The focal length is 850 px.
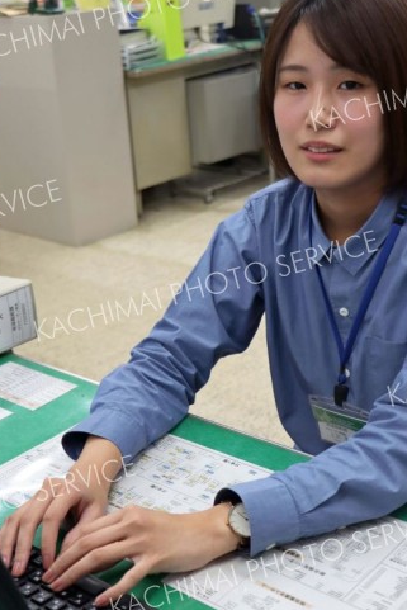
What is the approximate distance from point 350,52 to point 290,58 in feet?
0.28

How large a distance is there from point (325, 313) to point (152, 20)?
3.57 meters

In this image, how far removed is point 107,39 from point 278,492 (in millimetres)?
3506

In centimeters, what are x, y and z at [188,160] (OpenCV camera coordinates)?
(-9, -82, 481)

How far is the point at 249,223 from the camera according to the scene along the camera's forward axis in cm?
133

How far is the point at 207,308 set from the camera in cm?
130

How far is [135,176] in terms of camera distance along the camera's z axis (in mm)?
4499

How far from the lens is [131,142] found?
174 inches

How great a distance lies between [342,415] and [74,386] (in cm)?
42

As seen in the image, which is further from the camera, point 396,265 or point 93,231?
point 93,231

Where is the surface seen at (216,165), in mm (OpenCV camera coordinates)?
(81, -894, 5453)

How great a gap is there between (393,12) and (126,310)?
8.16ft

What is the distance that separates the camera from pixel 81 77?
403 cm

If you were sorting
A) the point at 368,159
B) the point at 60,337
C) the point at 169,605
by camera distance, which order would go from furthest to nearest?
1. the point at 60,337
2. the point at 368,159
3. the point at 169,605

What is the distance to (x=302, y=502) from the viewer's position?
0.94 m

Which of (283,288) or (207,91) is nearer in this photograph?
(283,288)

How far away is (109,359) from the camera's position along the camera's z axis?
3.06 metres

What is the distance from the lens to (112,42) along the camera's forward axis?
4.11m

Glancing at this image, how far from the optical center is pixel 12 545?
3.08ft

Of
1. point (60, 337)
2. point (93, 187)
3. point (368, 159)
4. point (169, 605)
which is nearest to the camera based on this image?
point (169, 605)

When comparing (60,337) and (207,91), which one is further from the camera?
(207,91)

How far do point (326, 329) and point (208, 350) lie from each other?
7.1 inches

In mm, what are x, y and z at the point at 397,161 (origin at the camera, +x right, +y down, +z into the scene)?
(263, -194, 1150)
